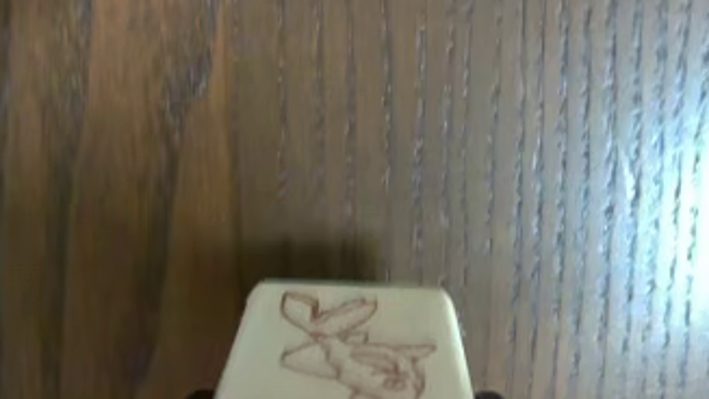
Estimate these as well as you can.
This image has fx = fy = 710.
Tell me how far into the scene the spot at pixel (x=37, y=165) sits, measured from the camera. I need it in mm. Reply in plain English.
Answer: About 119 millimeters.
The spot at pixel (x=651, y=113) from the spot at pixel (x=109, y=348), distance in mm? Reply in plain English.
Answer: Around 101 millimeters, point to point.
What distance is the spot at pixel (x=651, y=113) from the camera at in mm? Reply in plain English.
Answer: I'd say 113 millimeters.
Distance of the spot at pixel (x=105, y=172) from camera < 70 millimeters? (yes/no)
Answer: No.
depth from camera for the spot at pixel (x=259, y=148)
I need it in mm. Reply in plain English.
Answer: 117 millimeters or so.
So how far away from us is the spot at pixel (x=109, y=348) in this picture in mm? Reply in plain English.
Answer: That's 125 millimeters.
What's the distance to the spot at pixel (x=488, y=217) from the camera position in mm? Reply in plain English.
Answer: Roughly 118 millimeters.
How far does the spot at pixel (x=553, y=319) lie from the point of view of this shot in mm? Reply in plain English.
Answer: The spot at pixel (x=553, y=319) sits about 121 millimeters away.
